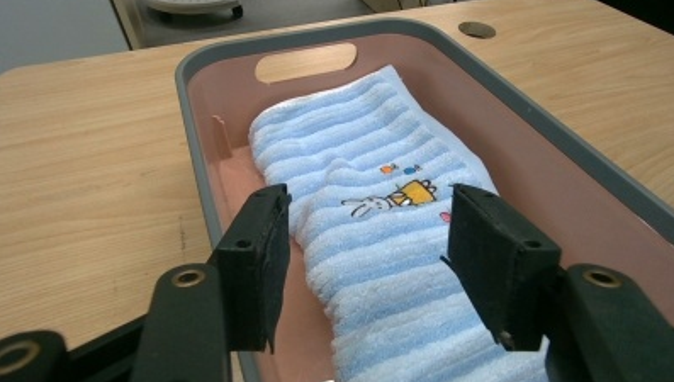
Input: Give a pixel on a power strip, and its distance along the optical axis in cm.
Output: I don't see any power strip in this image.
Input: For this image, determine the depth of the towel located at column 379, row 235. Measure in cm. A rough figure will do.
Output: It's 20cm away.
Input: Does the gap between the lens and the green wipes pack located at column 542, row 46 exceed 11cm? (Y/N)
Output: I can't see the green wipes pack here.
